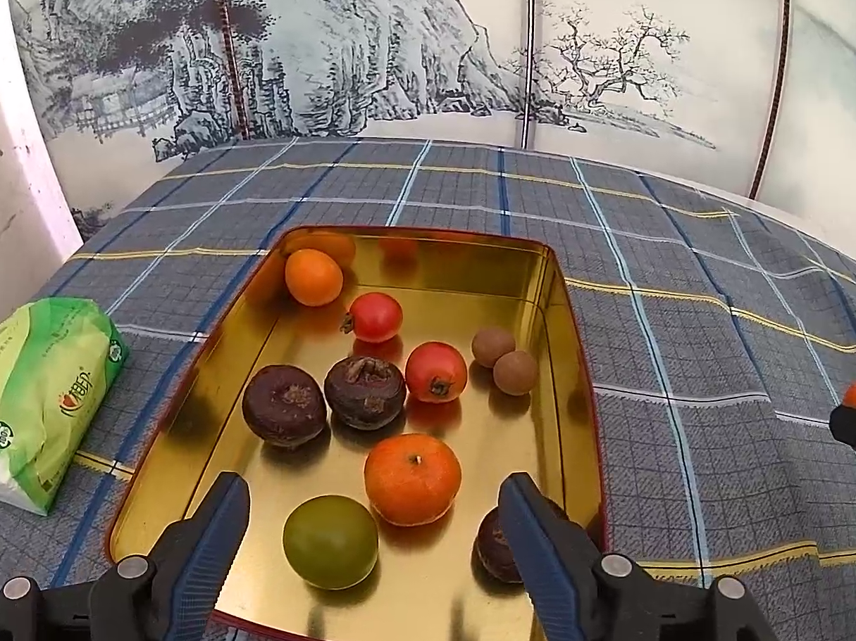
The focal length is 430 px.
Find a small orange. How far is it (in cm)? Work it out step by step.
Location: (413, 477)
Edges: (364, 479), (461, 479)
Apparent size = 461 - 364 = 97 px
True size: about 3.9 cm
Distance from the camera = focal length * true size / apparent size = 430 * 3.9 / 97 = 17.3 cm
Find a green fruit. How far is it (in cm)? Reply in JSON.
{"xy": [332, 531], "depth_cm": 14.8}
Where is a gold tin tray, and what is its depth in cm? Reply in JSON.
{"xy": [425, 604], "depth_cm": 15.7}
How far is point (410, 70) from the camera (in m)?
0.585
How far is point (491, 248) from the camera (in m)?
0.262
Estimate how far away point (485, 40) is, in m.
0.532
